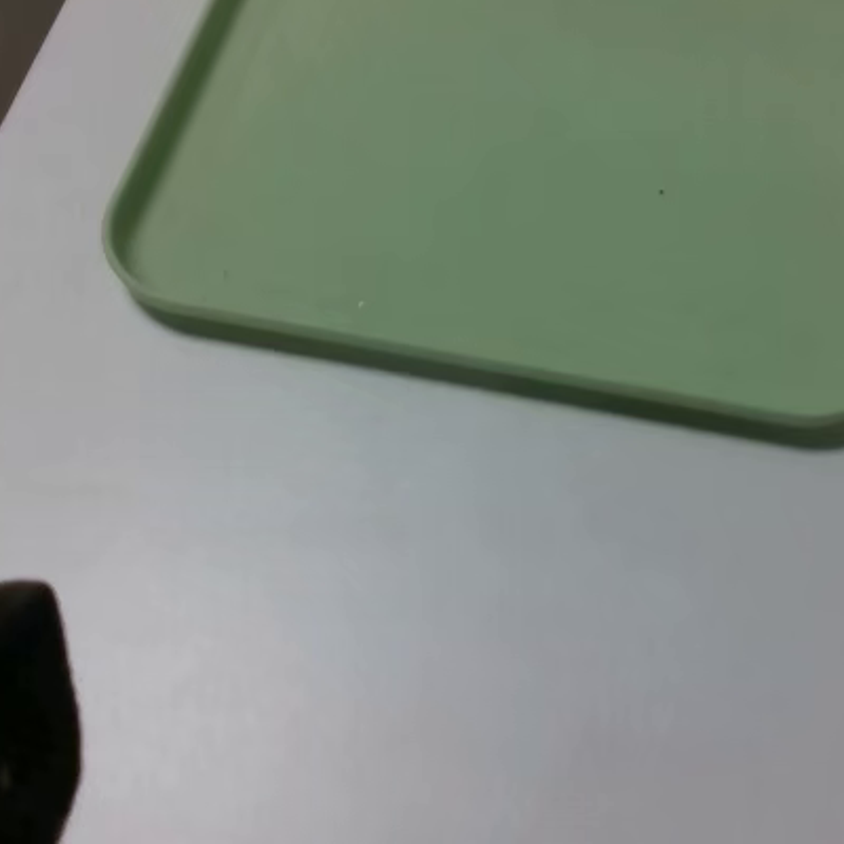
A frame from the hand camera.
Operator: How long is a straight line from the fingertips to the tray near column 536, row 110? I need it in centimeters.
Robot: Distance is 34.0 centimeters.
